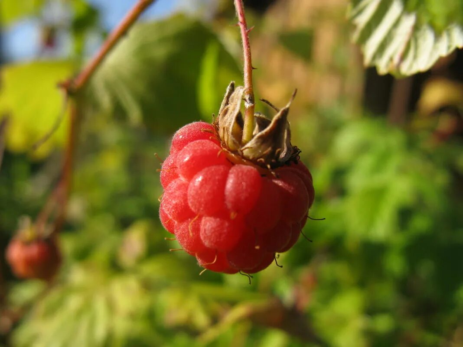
Input: What's the camera depth reading for the dried sepal at (x=263, y=133)? Round it.
Output: Around 3 inches
Input: What's the depth of the raspberry at (x=236, y=191) in this frame? Round it.
Output: Around 3 inches
Input: How far from the camera would you say the surface at (x=212, y=225) is? Round it.
Output: Around 3 inches
Input: Tell me the distance from the viewpoint to the surface at (x=173, y=203). Round it.
Output: Around 3 inches
